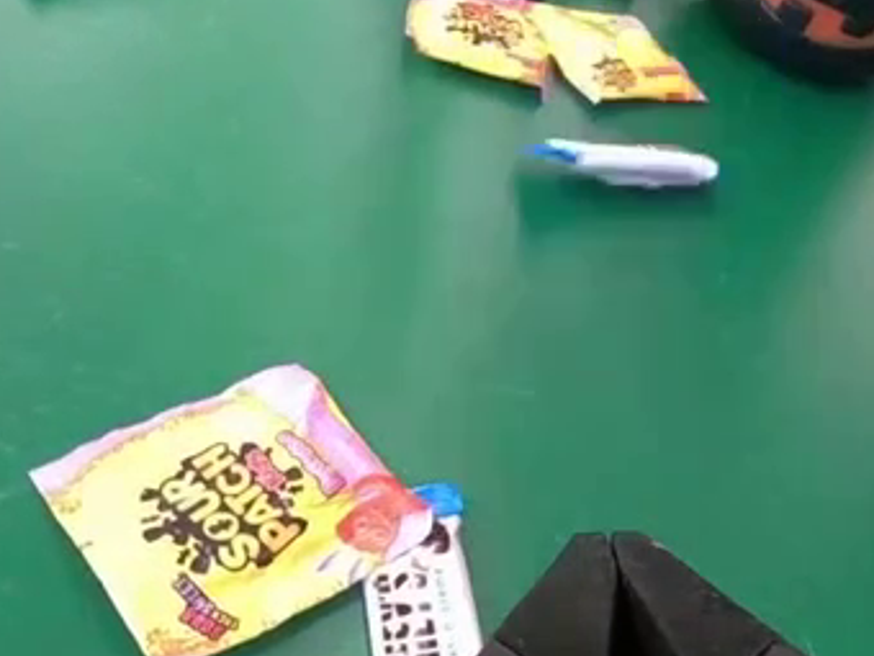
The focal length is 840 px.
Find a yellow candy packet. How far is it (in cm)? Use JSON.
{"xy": [230, 508], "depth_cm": 21.9}
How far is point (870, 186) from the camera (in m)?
0.42
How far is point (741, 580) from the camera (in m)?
0.26
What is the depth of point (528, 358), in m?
0.29
